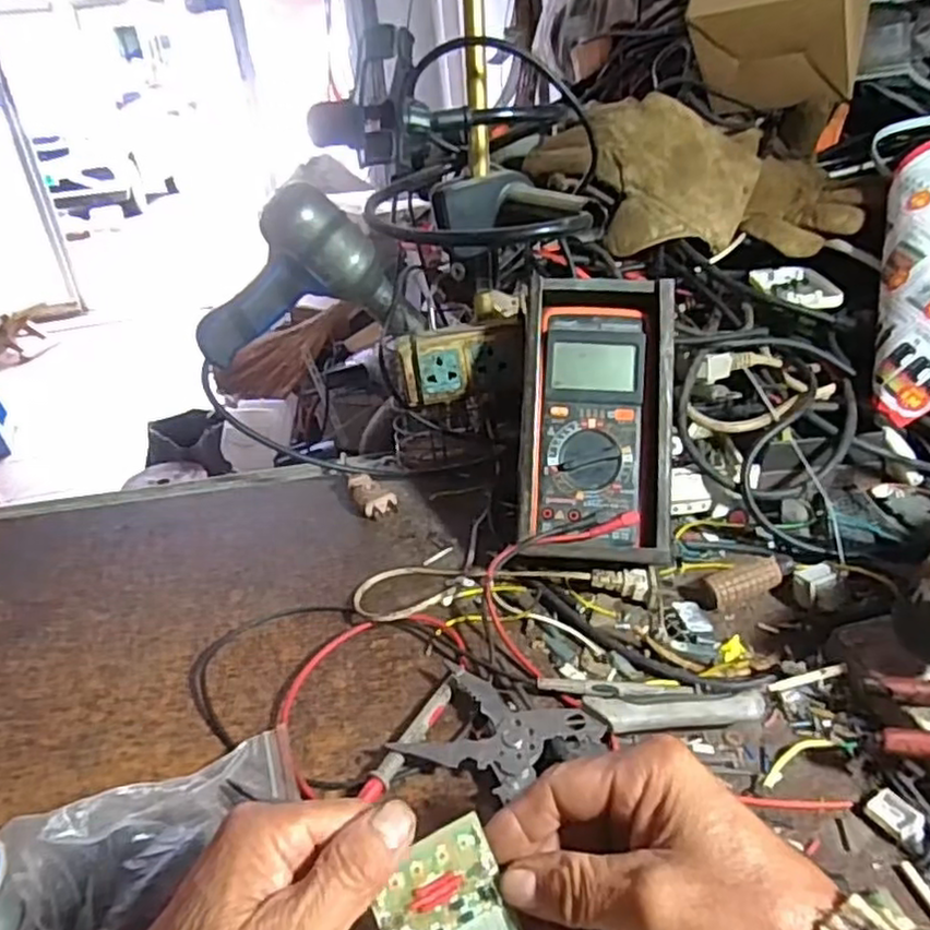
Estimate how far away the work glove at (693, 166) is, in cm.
73.0
